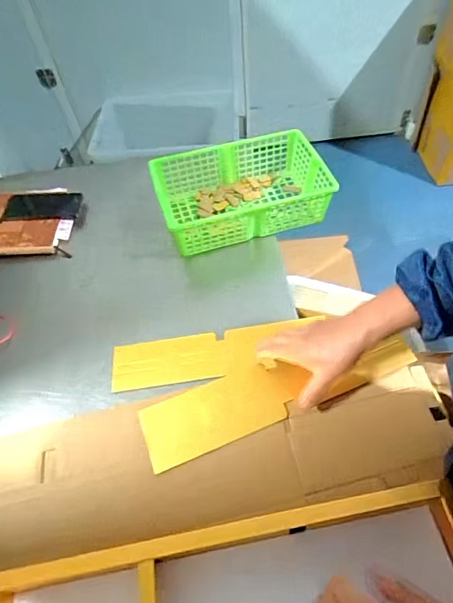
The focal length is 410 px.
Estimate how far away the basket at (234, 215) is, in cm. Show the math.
Edges: (161, 211), (329, 167)
True size ≈ 36.4 cm
Apparent size = √((329 − 161)² + (211 − 167)²) = 174 px
Depth = focal length × true size / apparent size = 410 × 36.4 / 174 = 85.8 cm
